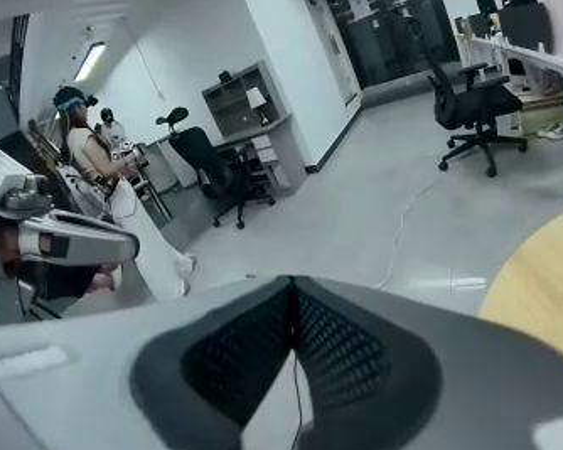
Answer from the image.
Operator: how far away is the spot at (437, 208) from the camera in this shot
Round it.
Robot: 57 in
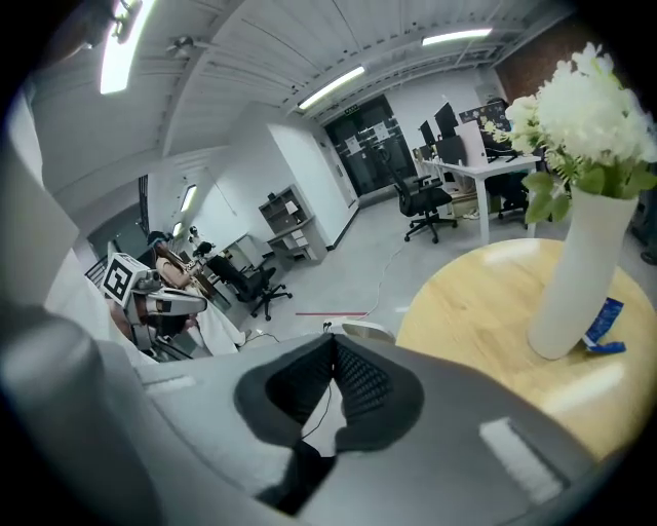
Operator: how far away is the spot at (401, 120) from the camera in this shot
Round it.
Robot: 118 in
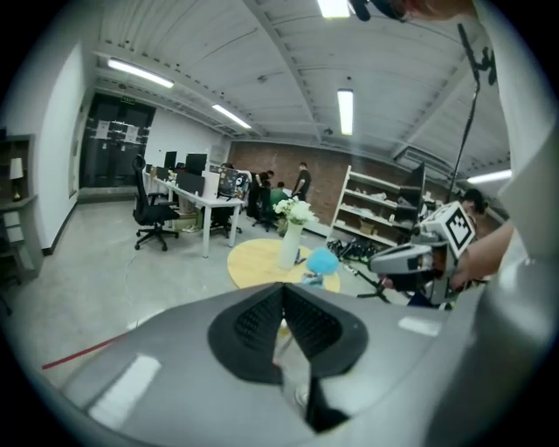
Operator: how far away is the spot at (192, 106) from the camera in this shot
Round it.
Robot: 96 in
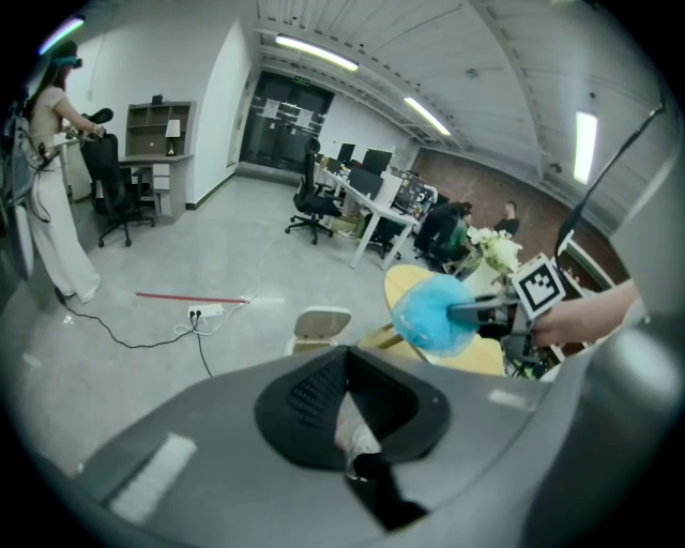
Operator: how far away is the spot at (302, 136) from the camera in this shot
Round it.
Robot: 137 in
